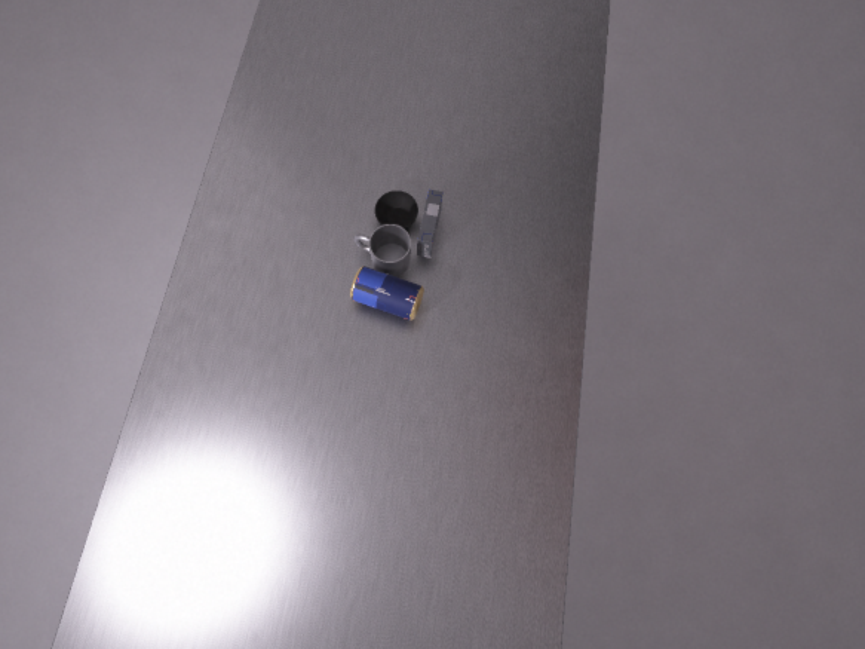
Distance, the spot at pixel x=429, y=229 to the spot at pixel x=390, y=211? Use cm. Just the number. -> 12.5
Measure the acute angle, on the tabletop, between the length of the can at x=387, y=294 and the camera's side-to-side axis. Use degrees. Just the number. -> 20
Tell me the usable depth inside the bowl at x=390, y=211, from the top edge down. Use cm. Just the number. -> 2.9
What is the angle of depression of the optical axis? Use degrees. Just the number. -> 74
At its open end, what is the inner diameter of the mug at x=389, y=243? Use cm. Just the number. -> 7.1
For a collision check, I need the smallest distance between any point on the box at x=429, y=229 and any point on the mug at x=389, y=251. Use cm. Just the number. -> 1.2
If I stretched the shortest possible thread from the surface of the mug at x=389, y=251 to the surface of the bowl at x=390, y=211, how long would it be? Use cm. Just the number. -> 1.2
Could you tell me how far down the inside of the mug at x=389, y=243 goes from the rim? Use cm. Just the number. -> 7.7
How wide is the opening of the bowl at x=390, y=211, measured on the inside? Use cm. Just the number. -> 8.1
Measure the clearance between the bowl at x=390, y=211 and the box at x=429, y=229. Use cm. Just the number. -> 1.4
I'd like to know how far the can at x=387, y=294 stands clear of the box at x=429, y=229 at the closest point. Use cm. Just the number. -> 6.8
